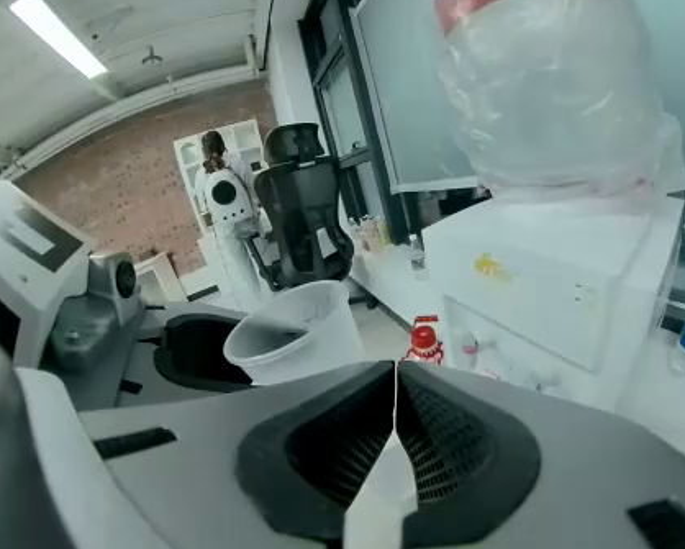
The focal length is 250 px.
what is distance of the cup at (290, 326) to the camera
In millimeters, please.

around 163mm

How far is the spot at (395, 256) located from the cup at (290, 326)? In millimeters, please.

around 1380mm

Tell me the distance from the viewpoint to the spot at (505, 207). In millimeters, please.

around 253mm

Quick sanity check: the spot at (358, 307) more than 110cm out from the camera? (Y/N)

Y

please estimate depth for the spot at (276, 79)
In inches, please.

around 86.3in

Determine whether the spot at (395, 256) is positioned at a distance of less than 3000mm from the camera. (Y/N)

Y

